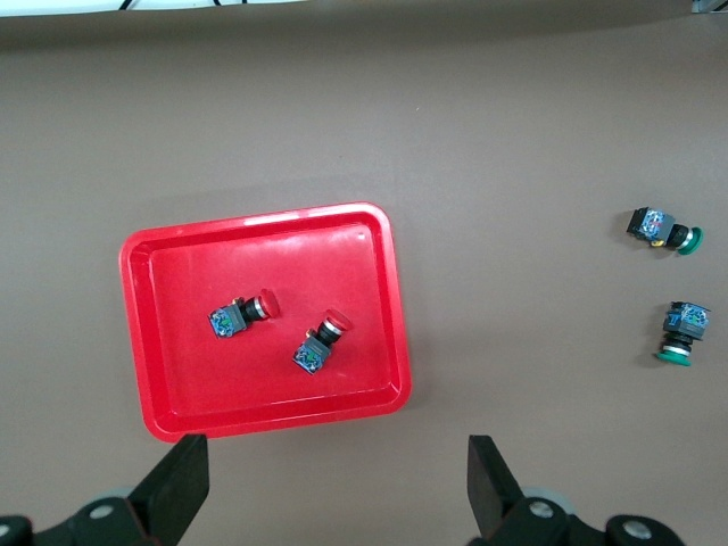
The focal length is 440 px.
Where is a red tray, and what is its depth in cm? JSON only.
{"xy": [182, 382], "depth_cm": 56.8}
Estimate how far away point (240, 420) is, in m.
0.55
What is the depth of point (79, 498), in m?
0.57
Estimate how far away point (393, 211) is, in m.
0.57
